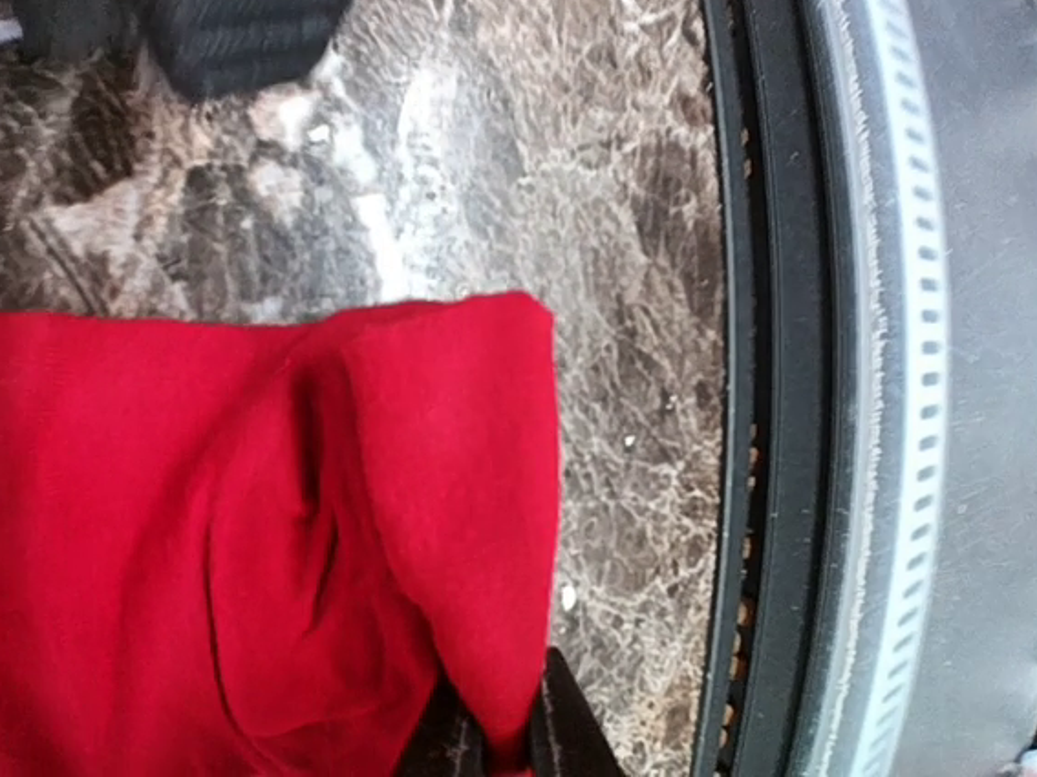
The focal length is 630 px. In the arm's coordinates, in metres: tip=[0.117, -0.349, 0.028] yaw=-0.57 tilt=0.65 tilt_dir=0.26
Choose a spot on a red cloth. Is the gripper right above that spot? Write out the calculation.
Red cloth: pixel (211, 543)
Where the gripper would land: (458, 629)
Error right in the image ≈ -0.043 m
Error up in the image ≈ 0.024 m
Image right, in the arm's axes = (cos(yaw), sin(yaw)) = (cos(-0.57), sin(-0.57)) = (0.842, -0.540)
Image up, in the arm's axes = (-sin(yaw), cos(yaw)) = (0.540, 0.842)
Move = error right × image right + error up × image up = -0.043 × (0.842, -0.540) + 0.024 × (0.540, 0.842) = (-0.023, 0.043) m
New position = tip + move = (0.117, -0.349) + (-0.023, 0.043) = (0.094, -0.306) m
Distance to move = √((-0.023)² + 0.043²) = 0.049 m
Lined up (within 0.02 m)? 0.049 ≥ 0.02, so no
